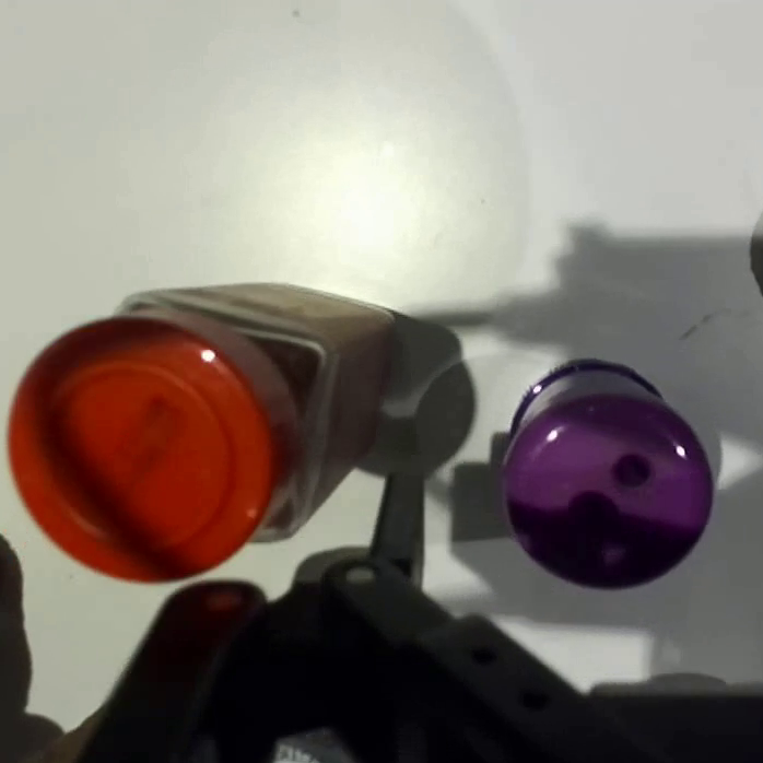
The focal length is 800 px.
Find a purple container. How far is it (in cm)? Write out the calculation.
Position in the image: (606, 482)
Edges: (527, 552), (673, 410)
Size in the image = √((673 - 527)² + (552 - 410)²) = 204 px
True size ≈ 4.4 cm
Distance = focal length × true size / size in the image = 800 × 4.4 / 204 = 17.3 cm
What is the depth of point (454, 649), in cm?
9.4
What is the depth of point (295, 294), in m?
0.206
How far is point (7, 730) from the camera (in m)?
0.262
